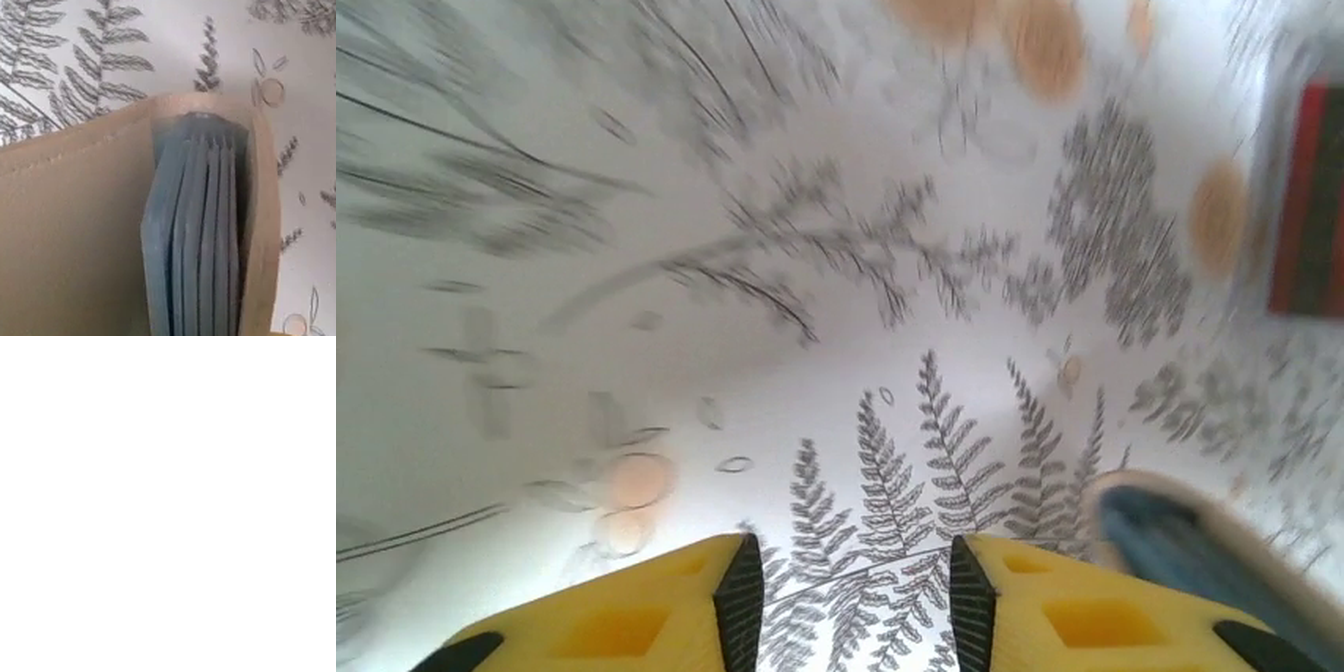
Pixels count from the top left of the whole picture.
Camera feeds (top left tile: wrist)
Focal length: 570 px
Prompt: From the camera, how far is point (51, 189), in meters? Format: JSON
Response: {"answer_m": 0.099}

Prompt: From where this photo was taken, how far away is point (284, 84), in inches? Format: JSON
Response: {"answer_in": 6.5}

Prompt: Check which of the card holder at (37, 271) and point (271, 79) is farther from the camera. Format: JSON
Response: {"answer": "point (271, 79)"}

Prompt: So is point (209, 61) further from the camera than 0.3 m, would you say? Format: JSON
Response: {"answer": false}

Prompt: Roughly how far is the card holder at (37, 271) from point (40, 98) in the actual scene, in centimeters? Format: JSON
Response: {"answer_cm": 6.5}

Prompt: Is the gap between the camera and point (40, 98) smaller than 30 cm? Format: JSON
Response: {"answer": true}

